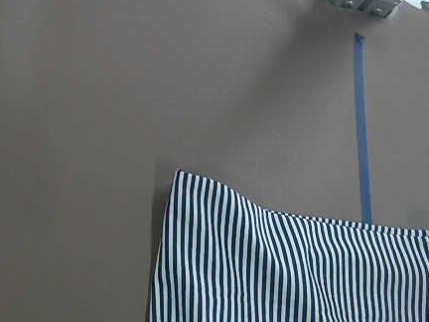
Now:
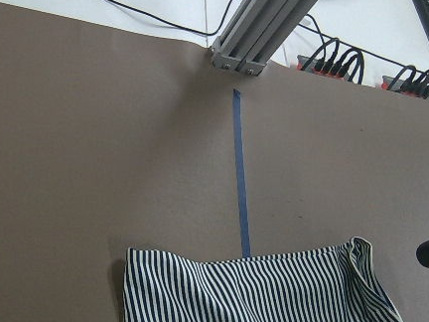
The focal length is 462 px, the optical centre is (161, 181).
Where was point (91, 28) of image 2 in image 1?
out of view
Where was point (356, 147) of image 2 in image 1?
out of view
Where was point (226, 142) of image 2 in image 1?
[345, 97]
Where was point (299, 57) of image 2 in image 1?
[424, 4]
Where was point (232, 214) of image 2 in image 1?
[351, 184]
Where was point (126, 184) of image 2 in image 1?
[223, 140]
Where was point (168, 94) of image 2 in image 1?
[275, 36]
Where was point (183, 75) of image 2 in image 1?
[294, 12]
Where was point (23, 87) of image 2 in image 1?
[105, 20]
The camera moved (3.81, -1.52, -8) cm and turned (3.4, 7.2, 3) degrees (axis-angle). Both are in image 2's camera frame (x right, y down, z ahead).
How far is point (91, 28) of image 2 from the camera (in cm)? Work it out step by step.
Match in image 1: out of view, so can't triangulate
Depth by eye ≈ 54.8 cm
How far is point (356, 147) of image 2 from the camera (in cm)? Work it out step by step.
Match in image 1: out of view, so can't triangulate
Depth by eye ≈ 60.3 cm
